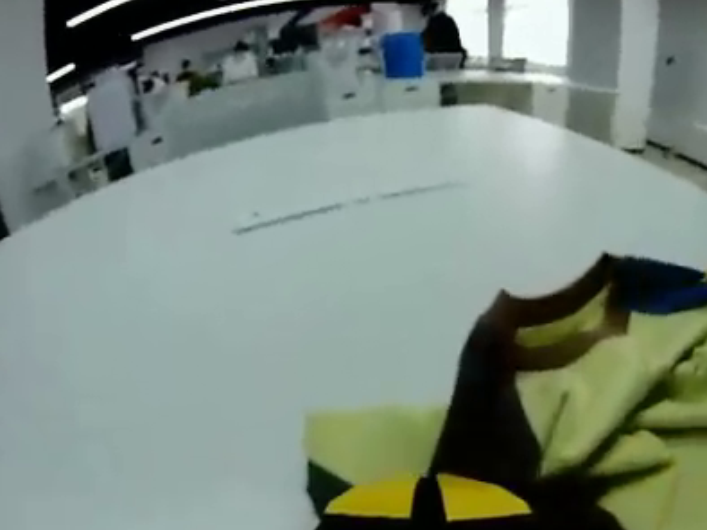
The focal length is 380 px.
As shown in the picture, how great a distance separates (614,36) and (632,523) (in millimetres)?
4473

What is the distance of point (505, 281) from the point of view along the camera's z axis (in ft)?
0.931

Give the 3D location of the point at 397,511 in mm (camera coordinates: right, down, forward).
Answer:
(9, 59, 79)

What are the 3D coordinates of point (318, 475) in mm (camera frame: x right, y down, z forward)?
(-20, 98, 161)

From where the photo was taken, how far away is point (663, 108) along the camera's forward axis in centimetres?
321.0

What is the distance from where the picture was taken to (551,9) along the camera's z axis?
3856 millimetres

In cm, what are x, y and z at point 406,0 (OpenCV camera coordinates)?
(62.3, -443.9, 522.1)

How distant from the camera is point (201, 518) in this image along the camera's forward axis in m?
0.151

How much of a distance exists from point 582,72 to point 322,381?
184.76 inches

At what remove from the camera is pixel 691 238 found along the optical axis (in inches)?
12.55

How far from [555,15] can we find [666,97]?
6.114 feet

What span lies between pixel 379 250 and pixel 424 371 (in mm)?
152

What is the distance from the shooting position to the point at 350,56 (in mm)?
2193

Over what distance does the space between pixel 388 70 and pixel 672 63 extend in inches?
139.83

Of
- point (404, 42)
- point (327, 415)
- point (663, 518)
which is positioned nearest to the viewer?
point (663, 518)

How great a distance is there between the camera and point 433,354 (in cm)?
22.8

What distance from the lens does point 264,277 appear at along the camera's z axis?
336 millimetres

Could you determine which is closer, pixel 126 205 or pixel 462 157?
pixel 462 157

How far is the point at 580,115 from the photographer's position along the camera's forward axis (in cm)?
346.1

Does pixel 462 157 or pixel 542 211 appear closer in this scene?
pixel 542 211

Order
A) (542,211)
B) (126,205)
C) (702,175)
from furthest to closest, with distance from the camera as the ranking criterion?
(702,175)
(126,205)
(542,211)

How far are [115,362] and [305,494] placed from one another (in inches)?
8.13

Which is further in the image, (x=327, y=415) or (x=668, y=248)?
(x=668, y=248)
